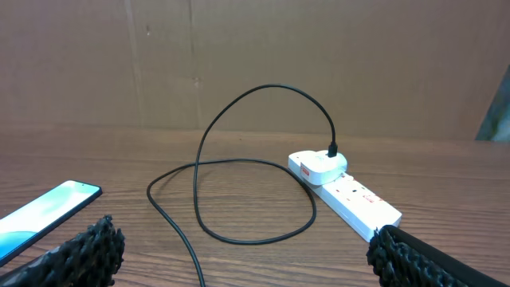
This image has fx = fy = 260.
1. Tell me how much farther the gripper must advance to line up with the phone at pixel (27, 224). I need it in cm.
18.7 cm.
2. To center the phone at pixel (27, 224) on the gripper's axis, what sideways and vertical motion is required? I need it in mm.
Left by 297 mm / down by 166 mm.
